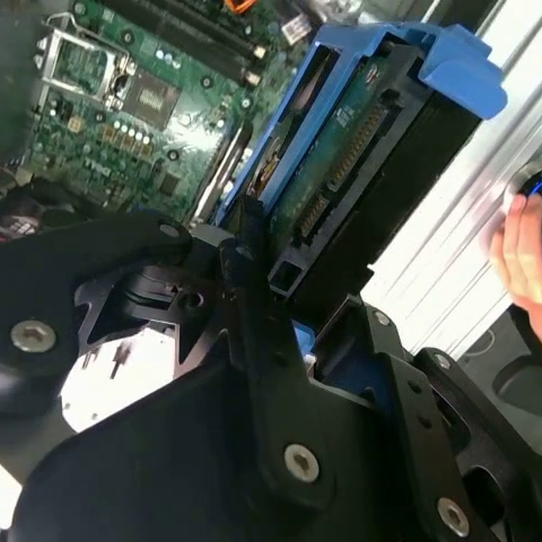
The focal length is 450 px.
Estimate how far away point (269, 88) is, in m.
0.395
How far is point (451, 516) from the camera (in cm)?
6.8
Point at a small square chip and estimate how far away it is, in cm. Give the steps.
Pixel: (151, 98)
Opposite edges: (128, 88), (172, 110)
Size in the image = sqrt((172 - 128)^2 + (110 - 88)^2) = 49 px
Real size ≈ 4.2 cm
Depth = focal length * real size / size in the image = 450 * 4.2 / 49 = 38.6 cm
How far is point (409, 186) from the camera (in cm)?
11.3
